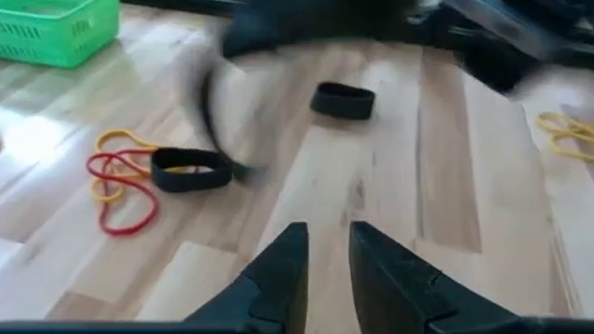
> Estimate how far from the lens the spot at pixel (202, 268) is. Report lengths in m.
The depth is 0.228 m.
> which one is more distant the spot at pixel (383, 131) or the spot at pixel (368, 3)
The spot at pixel (383, 131), by depth.
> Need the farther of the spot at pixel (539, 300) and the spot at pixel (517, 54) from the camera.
The more distant is the spot at pixel (539, 300).
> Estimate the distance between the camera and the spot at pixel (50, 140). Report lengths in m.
Maybe 0.311 m.
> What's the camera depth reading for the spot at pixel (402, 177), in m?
About 0.296 m.
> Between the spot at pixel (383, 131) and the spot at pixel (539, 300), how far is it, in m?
They're about 0.170 m apart.
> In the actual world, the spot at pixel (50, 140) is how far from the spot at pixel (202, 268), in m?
I'd say 0.178 m.
